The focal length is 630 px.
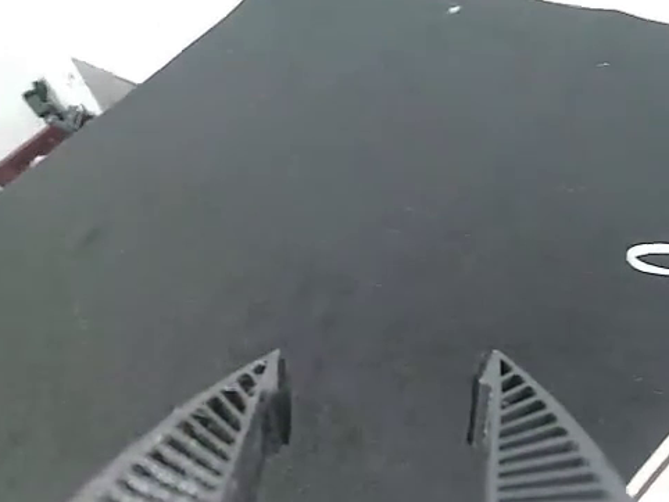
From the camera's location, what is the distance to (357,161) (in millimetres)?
332

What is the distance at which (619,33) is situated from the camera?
334 mm

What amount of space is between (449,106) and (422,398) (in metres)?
0.162

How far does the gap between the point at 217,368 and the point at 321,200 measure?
0.100m

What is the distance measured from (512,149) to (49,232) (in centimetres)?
26.7

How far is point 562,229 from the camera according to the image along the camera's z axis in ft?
0.918

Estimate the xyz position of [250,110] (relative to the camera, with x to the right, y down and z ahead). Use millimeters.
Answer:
(-50, -85, 379)

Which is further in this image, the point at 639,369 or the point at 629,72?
the point at 629,72

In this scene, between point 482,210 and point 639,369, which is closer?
point 639,369

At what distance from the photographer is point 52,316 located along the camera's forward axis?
33.6cm

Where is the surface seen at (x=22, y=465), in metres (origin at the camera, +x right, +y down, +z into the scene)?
(-0.146, 0.101, 0.293)

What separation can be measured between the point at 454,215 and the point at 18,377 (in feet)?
0.770

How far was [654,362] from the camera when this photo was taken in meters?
0.240

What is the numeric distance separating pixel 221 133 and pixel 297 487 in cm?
21.4

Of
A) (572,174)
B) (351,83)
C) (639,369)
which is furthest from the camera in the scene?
(351,83)

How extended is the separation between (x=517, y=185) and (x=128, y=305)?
0.668 ft

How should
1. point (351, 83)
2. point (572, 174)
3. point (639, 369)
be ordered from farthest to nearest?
point (351, 83) → point (572, 174) → point (639, 369)

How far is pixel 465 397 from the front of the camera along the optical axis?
0.820 feet

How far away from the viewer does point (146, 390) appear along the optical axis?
294 mm

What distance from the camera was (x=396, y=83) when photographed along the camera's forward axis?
1.168ft

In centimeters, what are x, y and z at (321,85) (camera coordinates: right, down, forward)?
(-0.8, -9.8, 37.4)

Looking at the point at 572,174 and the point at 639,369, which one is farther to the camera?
the point at 572,174

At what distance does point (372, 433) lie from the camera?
9.93 inches
